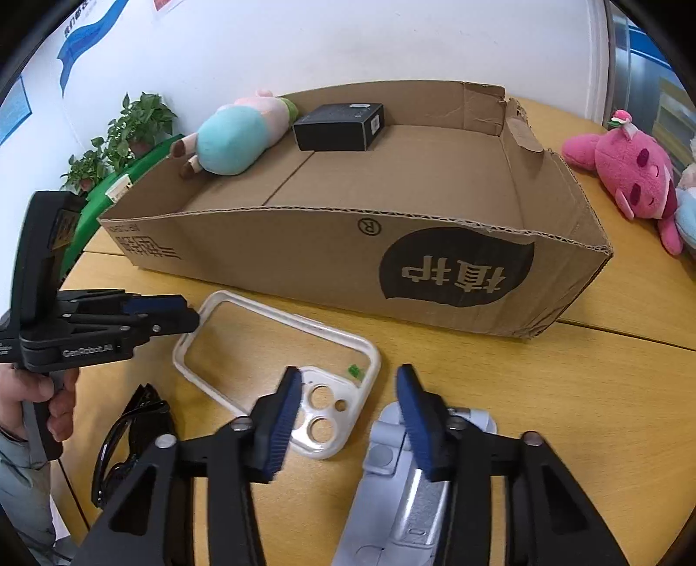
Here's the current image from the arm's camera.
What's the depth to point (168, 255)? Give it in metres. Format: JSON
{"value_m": 0.196}
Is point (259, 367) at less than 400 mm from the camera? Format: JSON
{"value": true}
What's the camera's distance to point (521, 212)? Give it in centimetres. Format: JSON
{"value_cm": 19.5}
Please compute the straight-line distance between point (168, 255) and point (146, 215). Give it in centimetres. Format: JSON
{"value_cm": 15.1}
